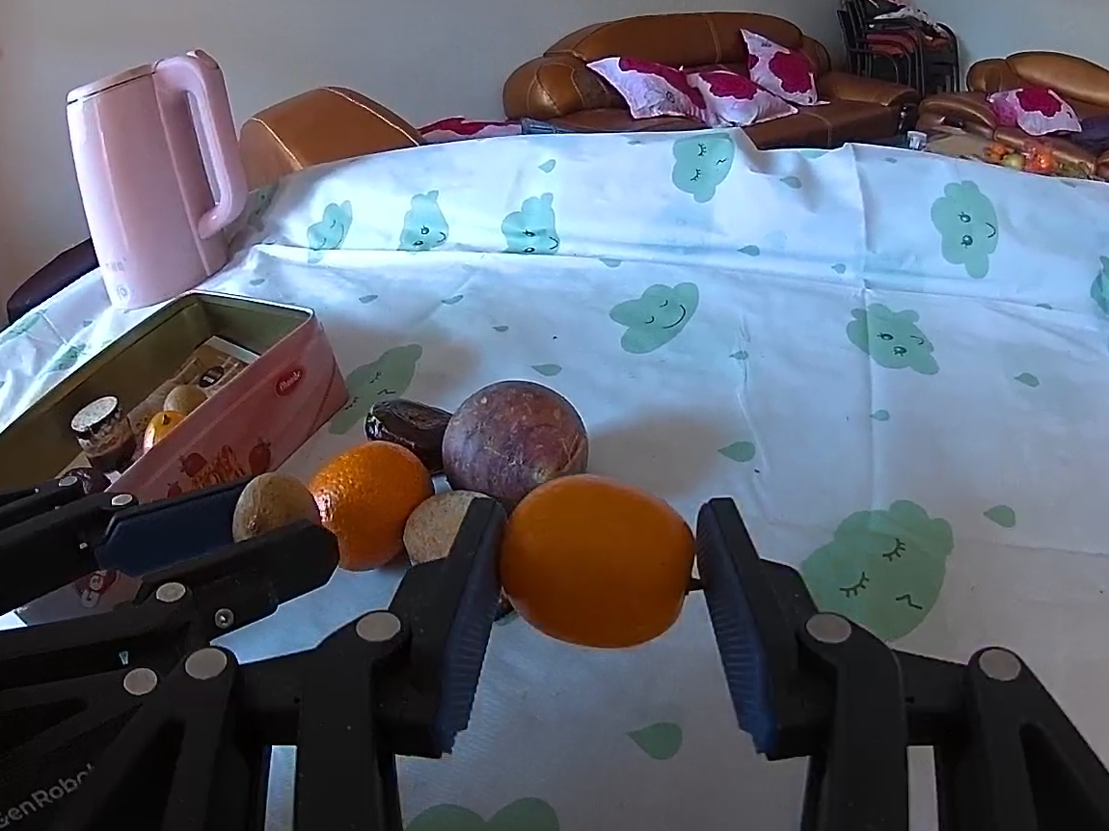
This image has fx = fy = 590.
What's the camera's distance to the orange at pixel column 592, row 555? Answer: It's 10.3 centimetres away.
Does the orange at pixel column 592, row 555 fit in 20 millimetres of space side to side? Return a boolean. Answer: False
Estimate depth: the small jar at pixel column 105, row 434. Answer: It's 23.0 centimetres away.
